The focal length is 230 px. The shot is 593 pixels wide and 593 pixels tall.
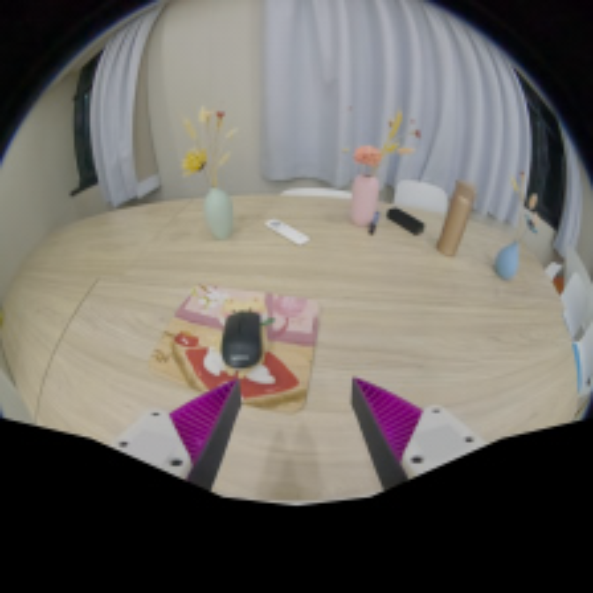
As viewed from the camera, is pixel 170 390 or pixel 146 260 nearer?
pixel 170 390

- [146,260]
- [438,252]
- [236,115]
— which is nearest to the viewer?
[146,260]

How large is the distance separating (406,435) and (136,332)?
0.44 m

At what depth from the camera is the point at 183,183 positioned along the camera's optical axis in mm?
1117

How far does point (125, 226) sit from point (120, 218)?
147 mm

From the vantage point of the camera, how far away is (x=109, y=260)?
515mm

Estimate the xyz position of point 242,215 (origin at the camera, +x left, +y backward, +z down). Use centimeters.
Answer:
(16.6, -66.4, -24.3)

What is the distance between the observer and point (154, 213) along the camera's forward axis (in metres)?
0.72

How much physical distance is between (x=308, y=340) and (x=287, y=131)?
3.268 feet

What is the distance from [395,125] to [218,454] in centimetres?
63.7

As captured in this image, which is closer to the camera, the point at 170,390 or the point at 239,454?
the point at 239,454

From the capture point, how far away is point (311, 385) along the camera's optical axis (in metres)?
0.31

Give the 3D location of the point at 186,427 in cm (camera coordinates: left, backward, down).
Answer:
(5.4, -9.0, 6.4)

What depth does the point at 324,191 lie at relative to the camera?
0.81 meters

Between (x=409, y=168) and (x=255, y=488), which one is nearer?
(x=255, y=488)

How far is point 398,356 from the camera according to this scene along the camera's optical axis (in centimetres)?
33.6

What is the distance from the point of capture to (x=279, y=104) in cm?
77.2

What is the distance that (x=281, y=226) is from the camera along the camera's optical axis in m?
0.59

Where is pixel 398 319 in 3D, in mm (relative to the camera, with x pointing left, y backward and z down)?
(-183, -389, 42)

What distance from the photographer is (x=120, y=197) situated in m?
0.96

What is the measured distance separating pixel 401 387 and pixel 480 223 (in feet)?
3.12

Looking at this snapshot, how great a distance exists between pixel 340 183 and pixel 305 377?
959mm

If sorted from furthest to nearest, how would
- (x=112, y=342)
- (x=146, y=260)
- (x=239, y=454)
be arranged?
1. (x=146, y=260)
2. (x=112, y=342)
3. (x=239, y=454)
